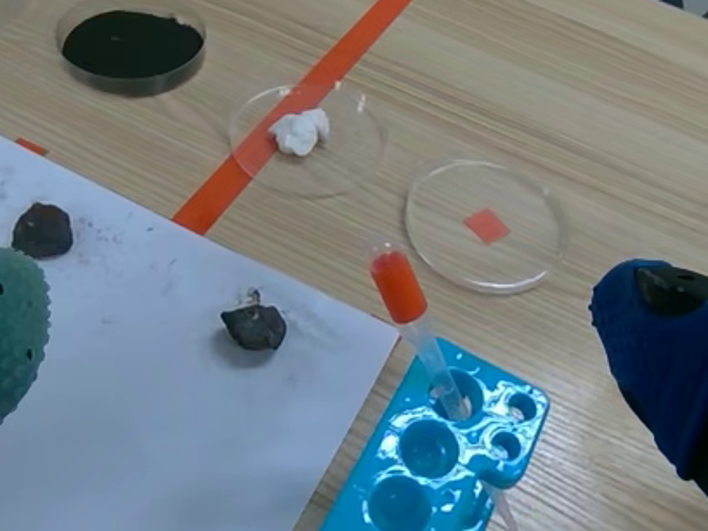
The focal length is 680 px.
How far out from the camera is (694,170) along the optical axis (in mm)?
418

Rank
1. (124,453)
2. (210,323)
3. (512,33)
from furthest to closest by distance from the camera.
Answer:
(512,33) → (210,323) → (124,453)

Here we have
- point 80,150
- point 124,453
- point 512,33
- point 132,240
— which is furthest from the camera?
point 512,33

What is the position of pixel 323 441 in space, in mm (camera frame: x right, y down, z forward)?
(-13, 76, 295)

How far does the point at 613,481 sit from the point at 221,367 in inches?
7.20

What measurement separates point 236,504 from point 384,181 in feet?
0.633

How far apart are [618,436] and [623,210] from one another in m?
0.144

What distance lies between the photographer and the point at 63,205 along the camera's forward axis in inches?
13.95

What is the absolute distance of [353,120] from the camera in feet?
1.355

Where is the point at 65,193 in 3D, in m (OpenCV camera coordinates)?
(-0.150, -0.038, 0.359)

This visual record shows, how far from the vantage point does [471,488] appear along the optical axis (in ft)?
0.715

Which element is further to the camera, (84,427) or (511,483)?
(84,427)

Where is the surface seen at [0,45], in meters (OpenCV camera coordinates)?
(-0.215, -0.134, 0.420)

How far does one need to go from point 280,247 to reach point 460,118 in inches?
5.95

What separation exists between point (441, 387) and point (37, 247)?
212mm

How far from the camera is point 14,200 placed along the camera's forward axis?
13.89 inches

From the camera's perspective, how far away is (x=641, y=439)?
12.17 inches

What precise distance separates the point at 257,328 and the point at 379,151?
0.479 ft

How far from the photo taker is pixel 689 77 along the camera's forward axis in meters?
0.474

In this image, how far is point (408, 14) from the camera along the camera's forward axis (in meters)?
0.481

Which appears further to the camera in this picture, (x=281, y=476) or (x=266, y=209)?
(x=266, y=209)

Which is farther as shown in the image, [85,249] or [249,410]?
[85,249]

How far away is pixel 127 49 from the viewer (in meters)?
0.426
